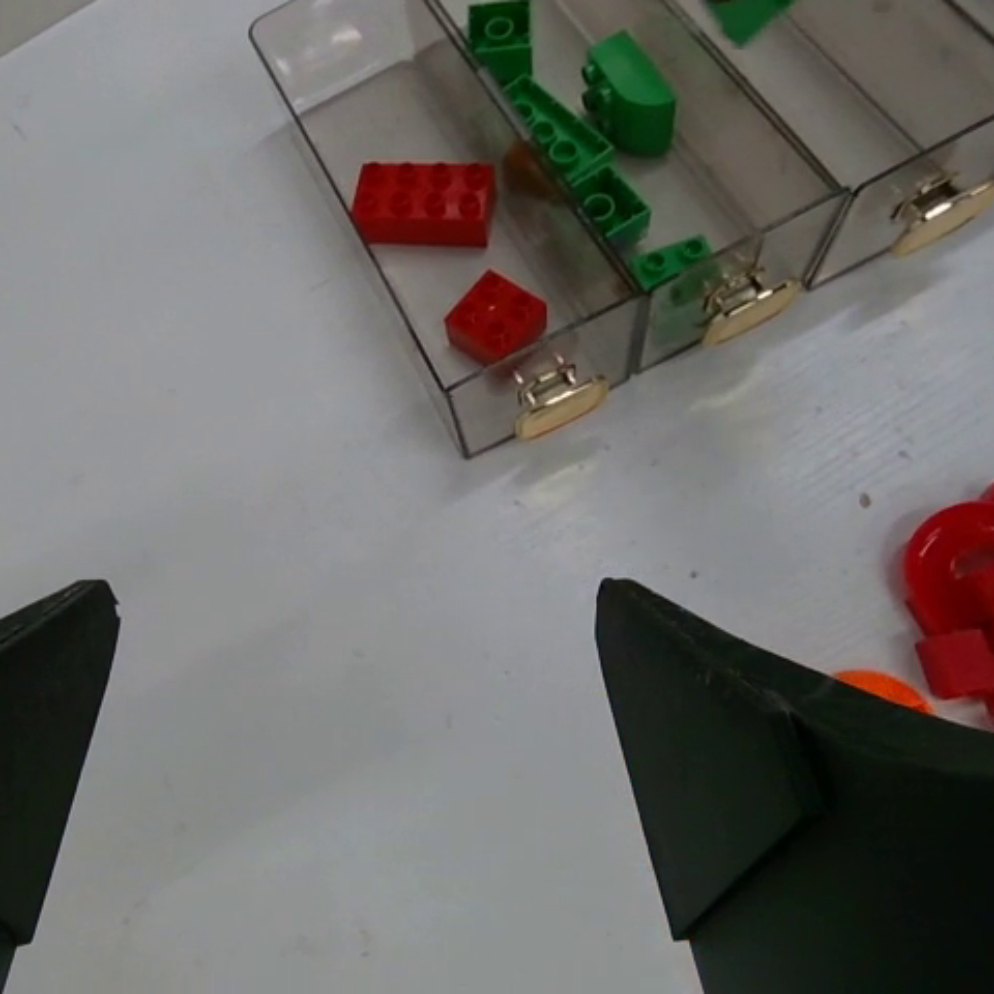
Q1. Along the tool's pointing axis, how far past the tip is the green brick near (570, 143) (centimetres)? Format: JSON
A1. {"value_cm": 28.3}

